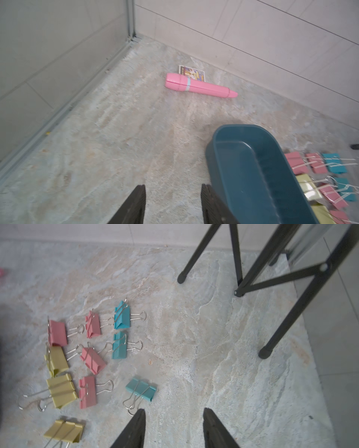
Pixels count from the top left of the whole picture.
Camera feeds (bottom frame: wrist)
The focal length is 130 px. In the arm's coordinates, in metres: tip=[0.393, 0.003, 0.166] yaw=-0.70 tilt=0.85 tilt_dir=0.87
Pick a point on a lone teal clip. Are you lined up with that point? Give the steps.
Lone teal clip: pixel (140, 392)
Spot straight below the gripper: (174, 404)
Gap right in the image ~ -0.062 m
Gap up in the image ~ 0.019 m
Image right, in the arm's axes = (cos(yaw), sin(yaw)) = (cos(-0.70), sin(-0.70)) = (0.765, -0.644)
Image up, in the arm's axes = (-sin(yaw), cos(yaw)) = (0.644, 0.765)
Move = gap right * image right + gap up * image up = -0.062 * (0.765, -0.644) + 0.019 * (0.644, 0.765) = (-0.035, 0.054) m
New position = tip + move = (0.393, 0.003) + (-0.035, 0.054) = (0.358, 0.057) m
Length of the move = sqrt((-0.035)**2 + 0.054**2) = 0.064 m
Lined up (within 0.02 m)? 0.064 >= 0.02, so no
